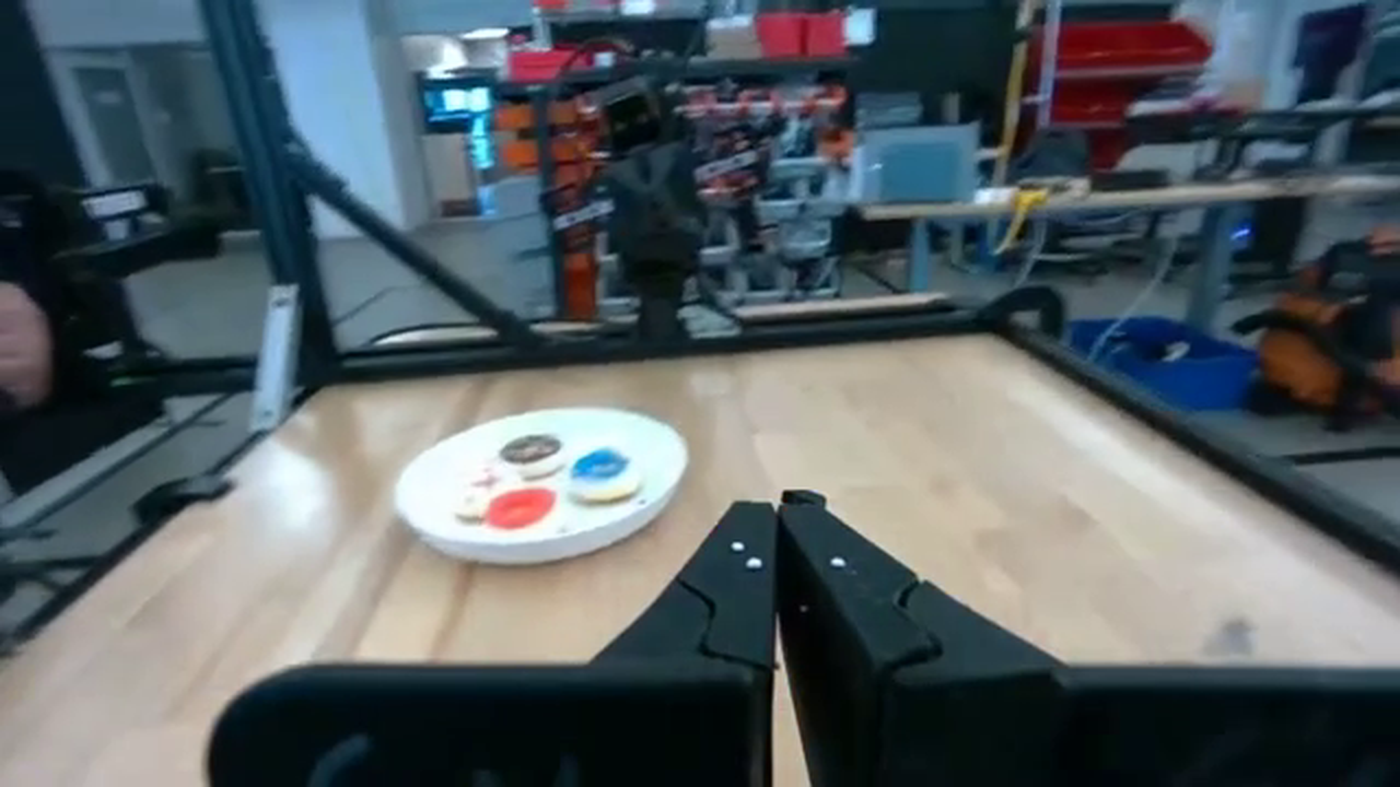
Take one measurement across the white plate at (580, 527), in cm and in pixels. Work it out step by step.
True span ≈ 18.3 cm
Opposite edges: (400, 514), (685, 457)
Span in the image = √((685 - 400)² + (514 - 457)²) = 291 px
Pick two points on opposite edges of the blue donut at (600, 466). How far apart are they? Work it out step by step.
True span ≈ 4.0 cm
Opposite edges: (570, 469), (629, 461)
Span in the image = √((629 - 570)² + (469 - 461)²) = 60 px
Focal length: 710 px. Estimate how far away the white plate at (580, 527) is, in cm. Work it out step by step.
Depth = focal length · true span / span in the image = 710 · 18.3 / 291 = 44.6 cm
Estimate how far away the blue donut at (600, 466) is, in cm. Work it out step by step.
Depth = focal length · true span / span in the image = 710 · 4.0 / 60 = 47.3 cm
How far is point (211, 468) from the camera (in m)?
0.538
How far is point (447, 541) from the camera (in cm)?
40.5
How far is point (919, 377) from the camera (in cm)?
66.4
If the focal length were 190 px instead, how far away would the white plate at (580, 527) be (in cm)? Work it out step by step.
Depth = focal length · true span / span in the image = 190 · 18.3 / 291 = 11.9 cm
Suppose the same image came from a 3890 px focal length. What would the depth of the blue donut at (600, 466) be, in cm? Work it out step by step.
Depth = focal length · true span / span in the image = 3890 · 4.0 / 60 = 259.3 cm
